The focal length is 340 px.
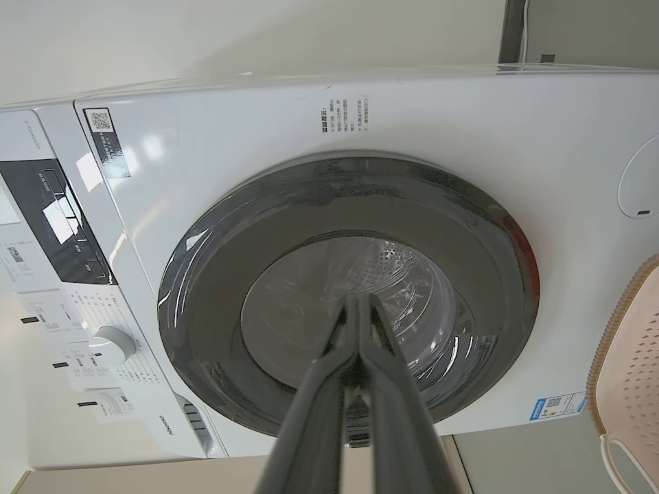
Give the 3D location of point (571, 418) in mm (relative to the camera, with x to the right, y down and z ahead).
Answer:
(470, 333, 583)

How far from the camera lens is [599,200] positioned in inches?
15.93

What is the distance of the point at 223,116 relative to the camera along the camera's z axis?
1.260 ft

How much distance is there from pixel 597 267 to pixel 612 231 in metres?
0.055

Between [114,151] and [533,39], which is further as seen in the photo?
[533,39]

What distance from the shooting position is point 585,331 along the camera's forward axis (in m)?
0.485

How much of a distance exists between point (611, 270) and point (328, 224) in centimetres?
41.3

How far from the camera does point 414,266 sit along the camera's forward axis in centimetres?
46.8

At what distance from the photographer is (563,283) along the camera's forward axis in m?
0.450

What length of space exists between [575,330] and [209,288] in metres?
0.542

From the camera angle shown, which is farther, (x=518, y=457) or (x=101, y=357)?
(x=518, y=457)

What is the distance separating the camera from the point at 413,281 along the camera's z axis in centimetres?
48.5

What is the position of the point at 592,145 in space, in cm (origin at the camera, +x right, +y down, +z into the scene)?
(31.3, -12.2, 37.9)

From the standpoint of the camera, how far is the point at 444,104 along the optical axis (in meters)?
0.363

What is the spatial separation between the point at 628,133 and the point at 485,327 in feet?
0.966

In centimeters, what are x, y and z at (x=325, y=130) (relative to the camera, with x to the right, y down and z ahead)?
(-0.4, -12.5, 37.4)

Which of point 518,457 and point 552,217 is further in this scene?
point 518,457

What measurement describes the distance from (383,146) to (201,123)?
0.661 ft

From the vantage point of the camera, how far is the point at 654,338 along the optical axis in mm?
370

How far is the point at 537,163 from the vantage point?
387 millimetres

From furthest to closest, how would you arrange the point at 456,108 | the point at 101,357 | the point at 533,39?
the point at 533,39, the point at 101,357, the point at 456,108

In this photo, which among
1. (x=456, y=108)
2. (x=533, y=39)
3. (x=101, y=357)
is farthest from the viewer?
(x=533, y=39)

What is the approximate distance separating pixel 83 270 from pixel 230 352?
0.244 metres
